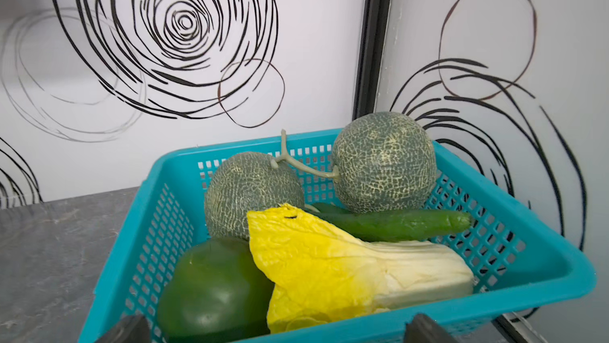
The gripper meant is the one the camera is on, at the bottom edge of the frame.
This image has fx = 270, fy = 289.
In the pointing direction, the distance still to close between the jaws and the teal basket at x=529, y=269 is 10.0cm.
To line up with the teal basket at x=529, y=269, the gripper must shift right.
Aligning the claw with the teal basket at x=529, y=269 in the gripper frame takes 20.1cm right and 7.2cm down.
